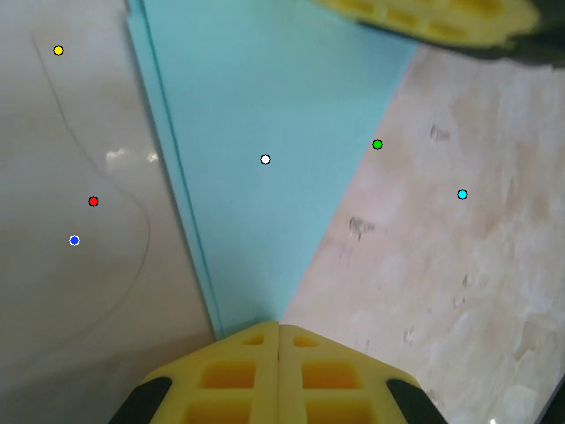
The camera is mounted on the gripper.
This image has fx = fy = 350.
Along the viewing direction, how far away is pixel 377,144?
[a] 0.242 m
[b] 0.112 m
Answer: b
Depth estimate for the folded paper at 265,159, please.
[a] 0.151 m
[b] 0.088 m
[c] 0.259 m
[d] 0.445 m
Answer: b
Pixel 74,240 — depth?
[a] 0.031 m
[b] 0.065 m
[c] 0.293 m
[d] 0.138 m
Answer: b
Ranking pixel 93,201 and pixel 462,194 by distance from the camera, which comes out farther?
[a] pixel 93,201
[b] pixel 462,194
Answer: b
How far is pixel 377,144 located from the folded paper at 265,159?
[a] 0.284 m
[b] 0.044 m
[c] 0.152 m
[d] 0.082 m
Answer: b
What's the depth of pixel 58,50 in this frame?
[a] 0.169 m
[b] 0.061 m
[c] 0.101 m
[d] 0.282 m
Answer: b
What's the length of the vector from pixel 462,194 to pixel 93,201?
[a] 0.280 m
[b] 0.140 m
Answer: b
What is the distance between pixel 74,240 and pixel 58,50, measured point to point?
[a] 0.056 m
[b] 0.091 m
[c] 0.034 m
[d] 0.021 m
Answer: c
